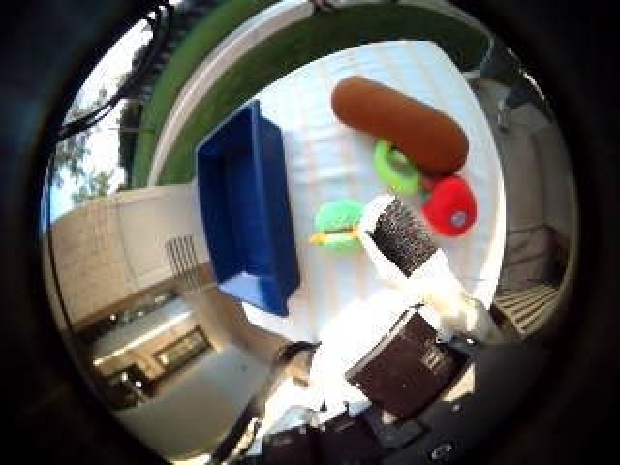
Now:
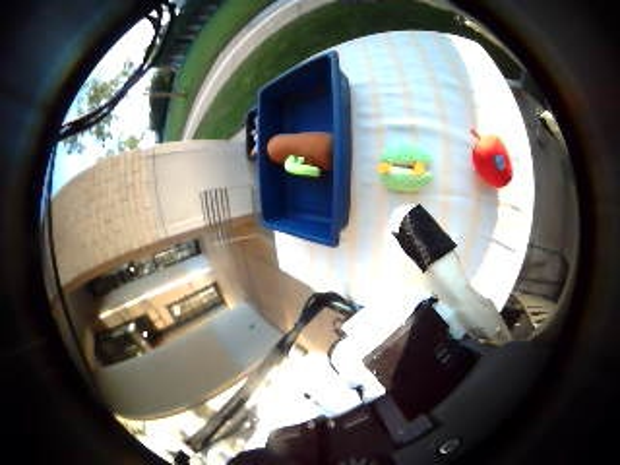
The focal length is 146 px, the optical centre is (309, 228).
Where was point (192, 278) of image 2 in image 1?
[174, 323]
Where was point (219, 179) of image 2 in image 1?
[183, 226]
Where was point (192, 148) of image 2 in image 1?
[154, 195]
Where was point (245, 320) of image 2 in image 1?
[235, 362]
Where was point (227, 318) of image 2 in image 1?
[217, 362]
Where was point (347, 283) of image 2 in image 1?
[313, 334]
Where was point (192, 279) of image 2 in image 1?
[175, 325]
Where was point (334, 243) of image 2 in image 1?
[282, 312]
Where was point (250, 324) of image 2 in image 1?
[242, 365]
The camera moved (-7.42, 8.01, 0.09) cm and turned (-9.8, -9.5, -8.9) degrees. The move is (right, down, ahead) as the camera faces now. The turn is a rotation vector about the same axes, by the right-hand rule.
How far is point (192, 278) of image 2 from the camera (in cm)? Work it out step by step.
Match in image 1: (174, 323)
Lens distortion: too large to triangulate
Estimated depth ≈ 420.1 cm
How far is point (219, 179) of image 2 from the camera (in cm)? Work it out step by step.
Match in image 1: (183, 226)
Lens distortion: too large to triangulate
Estimated depth ≈ 121.3 cm
